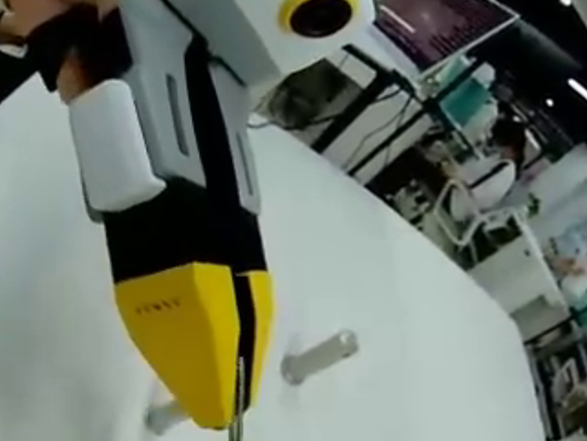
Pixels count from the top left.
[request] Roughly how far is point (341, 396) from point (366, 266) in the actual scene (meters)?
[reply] approx. 0.202 m
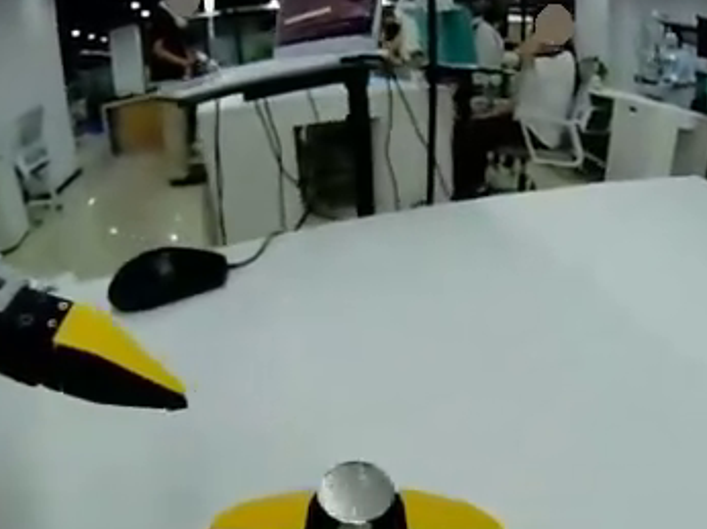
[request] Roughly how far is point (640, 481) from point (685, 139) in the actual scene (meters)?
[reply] approx. 3.848 m
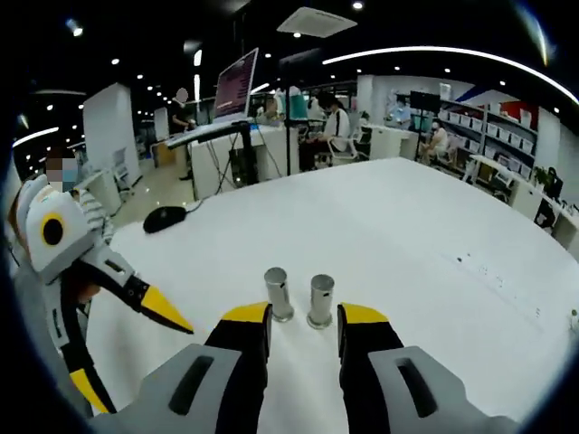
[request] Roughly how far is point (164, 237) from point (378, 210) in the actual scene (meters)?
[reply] approx. 0.442 m
